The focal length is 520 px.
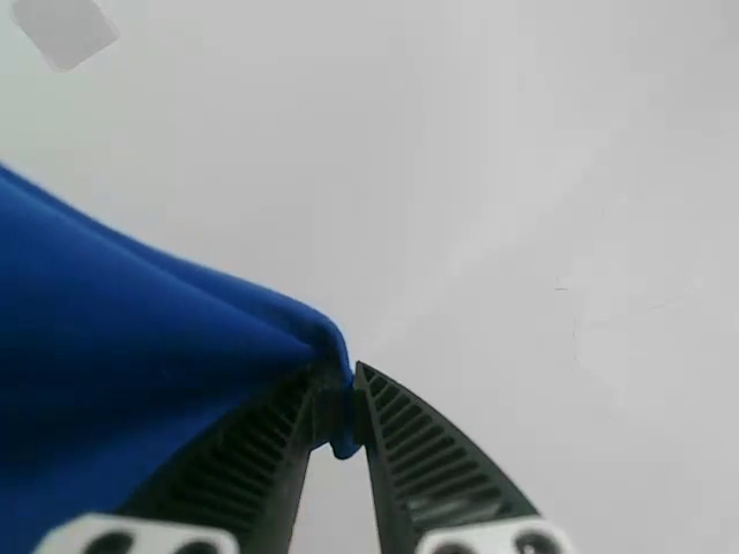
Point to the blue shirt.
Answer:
[126,357]

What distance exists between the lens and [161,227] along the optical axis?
497mm

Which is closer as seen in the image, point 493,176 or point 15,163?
point 15,163

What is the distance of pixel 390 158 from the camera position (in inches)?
20.81

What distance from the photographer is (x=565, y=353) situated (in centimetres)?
54.5

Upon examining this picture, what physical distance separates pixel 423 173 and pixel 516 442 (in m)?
0.294

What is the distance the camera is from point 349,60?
50.1 cm

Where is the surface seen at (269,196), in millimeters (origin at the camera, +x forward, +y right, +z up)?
(514, -110, 80)

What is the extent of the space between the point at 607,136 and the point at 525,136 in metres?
0.091

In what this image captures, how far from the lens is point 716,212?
552 mm

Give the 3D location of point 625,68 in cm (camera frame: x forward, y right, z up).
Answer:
(54.3, 25.3, 21.7)

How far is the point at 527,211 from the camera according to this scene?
55.0 centimetres

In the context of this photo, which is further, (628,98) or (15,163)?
(628,98)

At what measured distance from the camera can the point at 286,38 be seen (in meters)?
0.487

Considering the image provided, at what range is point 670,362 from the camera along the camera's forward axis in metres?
0.546

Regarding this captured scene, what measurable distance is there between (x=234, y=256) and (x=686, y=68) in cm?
50.7

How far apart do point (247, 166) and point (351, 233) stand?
120mm
